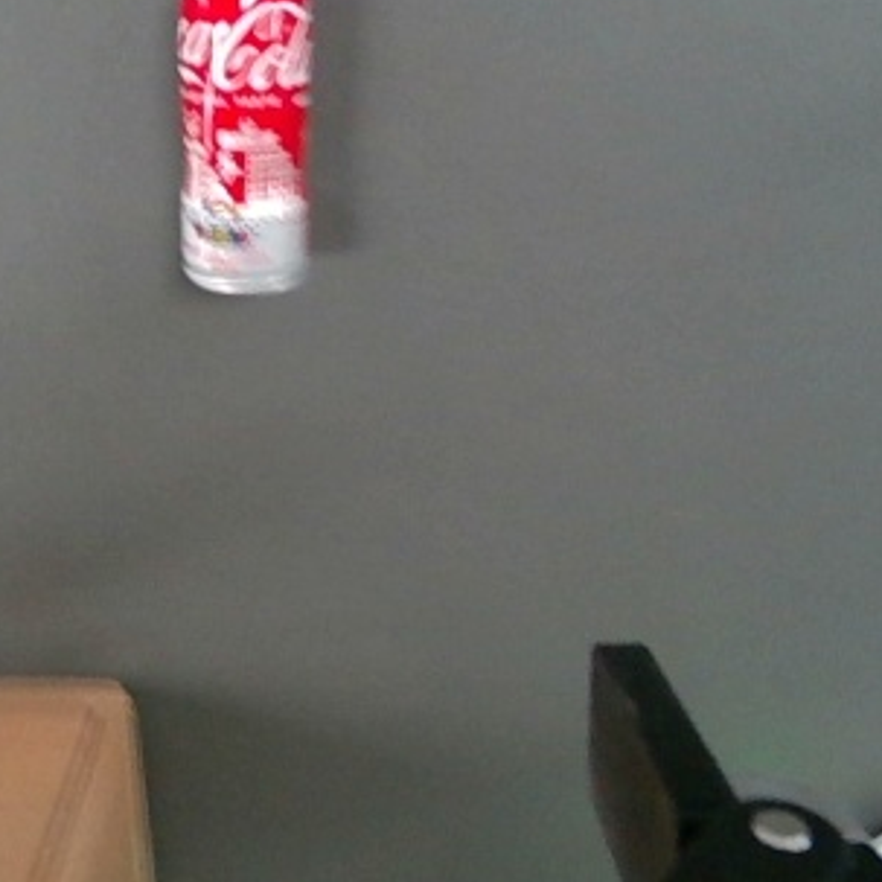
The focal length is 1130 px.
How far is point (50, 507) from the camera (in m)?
0.530
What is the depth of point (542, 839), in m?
0.599
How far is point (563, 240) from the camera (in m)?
0.486
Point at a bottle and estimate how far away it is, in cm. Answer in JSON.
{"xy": [245, 62], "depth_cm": 41.1}
